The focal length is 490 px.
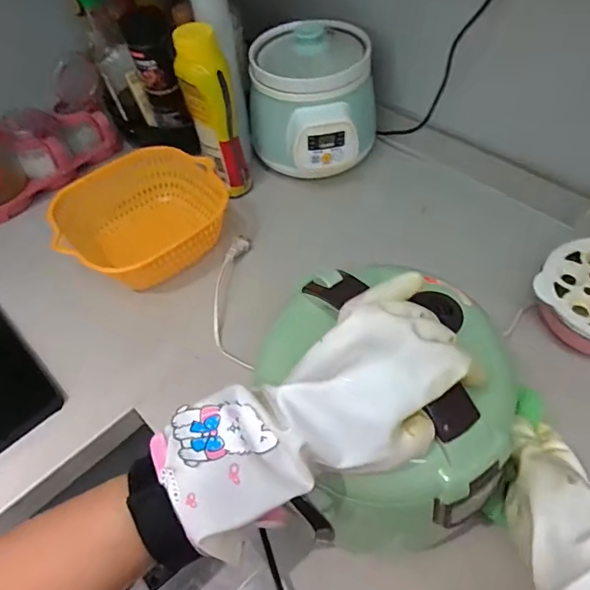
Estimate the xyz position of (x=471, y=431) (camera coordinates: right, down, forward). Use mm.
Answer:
(117, 91, 324)

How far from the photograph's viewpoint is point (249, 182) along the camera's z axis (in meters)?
0.81

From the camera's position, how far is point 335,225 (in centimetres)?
81.2

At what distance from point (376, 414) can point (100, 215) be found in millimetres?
621

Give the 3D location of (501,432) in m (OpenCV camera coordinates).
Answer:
(0.143, 0.095, 0.338)

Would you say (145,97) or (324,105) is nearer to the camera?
(324,105)

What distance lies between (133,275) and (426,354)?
44.5 centimetres

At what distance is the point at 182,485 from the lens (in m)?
0.27

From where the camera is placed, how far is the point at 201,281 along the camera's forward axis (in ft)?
2.48

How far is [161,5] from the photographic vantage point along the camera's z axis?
2.644ft

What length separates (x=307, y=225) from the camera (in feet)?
2.65

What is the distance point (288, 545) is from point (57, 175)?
71.8cm

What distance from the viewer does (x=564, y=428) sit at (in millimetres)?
537

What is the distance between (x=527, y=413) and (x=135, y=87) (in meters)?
0.75

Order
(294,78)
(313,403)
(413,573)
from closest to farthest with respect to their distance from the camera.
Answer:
1. (313,403)
2. (413,573)
3. (294,78)

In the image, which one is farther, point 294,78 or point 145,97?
point 145,97

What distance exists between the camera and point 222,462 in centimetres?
27.9

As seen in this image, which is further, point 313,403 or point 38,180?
point 38,180

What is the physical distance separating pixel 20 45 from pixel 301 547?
123.6cm

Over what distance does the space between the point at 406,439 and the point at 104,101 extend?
0.81 m

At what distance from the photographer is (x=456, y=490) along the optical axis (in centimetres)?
32.6

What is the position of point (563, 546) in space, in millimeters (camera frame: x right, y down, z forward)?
(176, 165, 320)

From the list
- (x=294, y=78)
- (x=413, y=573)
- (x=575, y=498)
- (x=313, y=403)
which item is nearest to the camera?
(x=313, y=403)
